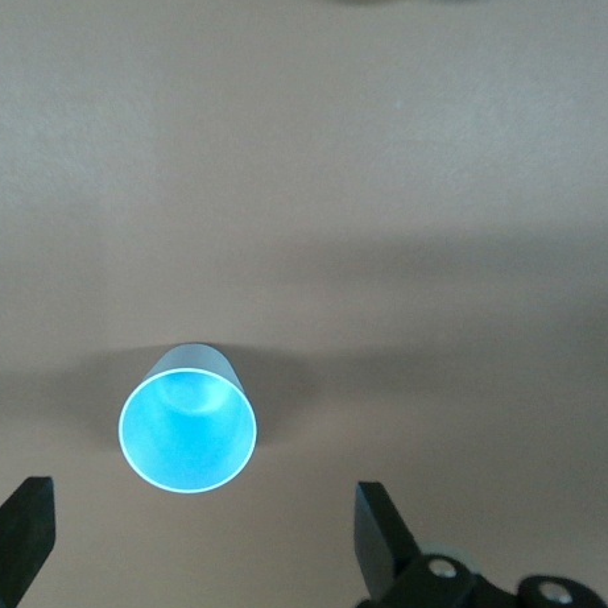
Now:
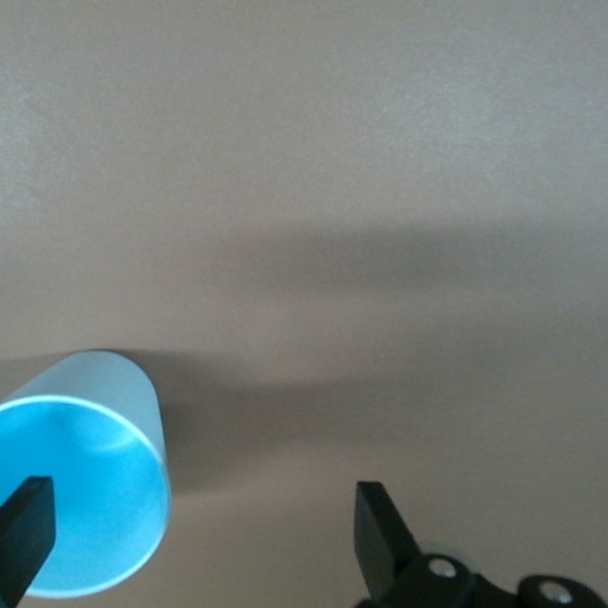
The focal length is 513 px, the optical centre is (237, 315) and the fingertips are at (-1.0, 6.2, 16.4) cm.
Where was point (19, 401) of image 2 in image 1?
[160, 374]
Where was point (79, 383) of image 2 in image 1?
[193, 360]
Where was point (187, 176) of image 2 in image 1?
[259, 196]
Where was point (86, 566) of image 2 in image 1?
[198, 476]
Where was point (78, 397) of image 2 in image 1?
[197, 368]
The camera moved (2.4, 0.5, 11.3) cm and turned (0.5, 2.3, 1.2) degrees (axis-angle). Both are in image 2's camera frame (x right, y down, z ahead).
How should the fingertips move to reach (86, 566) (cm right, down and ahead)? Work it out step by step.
Match in image 1: (198, 476)
Lens distortion: small
Without the rotation = (198, 476) rotated by (-0.5, -2.3, -1.2) degrees = (181, 483)
Parallax in x = 181 - 86 = 95 px
Pixels from centre = 181 - 237 = -56 px
Depth = (focal length * move right - pixels from centre * move ahead) / parallax = (513 * 2.4 - (-56) * 11.3) / 95 = (1231.2 - (-632.8)) / 95 = 1864 / 95 = 19.6 cm
Right of the camera = (x - centre x) * depth / focal length = (86 - 237) * 19.6 / 513 = -5.8 cm
Down from the camera = (y - centre y) * depth / focal length = (566 - 315) * 19.6 / 513 = 9.6 cm
From the fingertips = (right, down, depth) - fingertips = (-5.8, 9.6, 19.6) - (-1.0, 6.2, 16.4) = (-4.8, 3.4, 3.2) cm
Between the fingers? no
